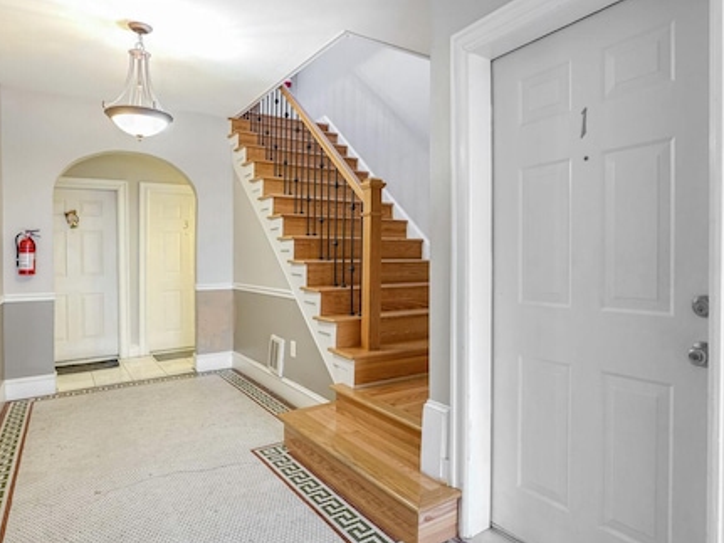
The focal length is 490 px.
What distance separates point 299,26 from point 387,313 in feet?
6.03

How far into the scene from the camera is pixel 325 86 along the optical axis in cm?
572

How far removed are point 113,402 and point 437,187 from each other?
10.5 feet

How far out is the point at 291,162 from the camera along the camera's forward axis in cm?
488

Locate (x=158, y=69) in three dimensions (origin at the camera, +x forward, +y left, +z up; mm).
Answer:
(3627, 1432, 1447)

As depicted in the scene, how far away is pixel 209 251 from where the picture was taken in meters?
4.87

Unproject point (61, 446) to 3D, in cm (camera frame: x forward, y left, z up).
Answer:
(305, 172, -101)

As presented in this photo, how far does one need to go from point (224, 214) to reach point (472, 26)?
3629 millimetres

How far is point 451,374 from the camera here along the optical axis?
190 cm

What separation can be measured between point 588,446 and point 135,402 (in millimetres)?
3399

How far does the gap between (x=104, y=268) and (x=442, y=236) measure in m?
4.74

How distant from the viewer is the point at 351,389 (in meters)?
2.76

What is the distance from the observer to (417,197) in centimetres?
434

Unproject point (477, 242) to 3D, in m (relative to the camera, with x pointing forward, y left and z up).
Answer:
(1.82, -0.45, 0.11)

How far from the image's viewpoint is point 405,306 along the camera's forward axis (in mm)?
3522

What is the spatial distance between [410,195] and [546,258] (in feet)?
9.32

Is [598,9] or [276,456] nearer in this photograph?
[598,9]

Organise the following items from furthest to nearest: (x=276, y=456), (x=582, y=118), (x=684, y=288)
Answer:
(x=276, y=456) > (x=582, y=118) > (x=684, y=288)

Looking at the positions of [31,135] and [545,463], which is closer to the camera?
[545,463]

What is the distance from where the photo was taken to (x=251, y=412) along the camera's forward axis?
3.57m

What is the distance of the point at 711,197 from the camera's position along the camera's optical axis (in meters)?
1.07

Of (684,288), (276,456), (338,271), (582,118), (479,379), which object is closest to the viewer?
(684,288)

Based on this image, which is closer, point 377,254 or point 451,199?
point 451,199
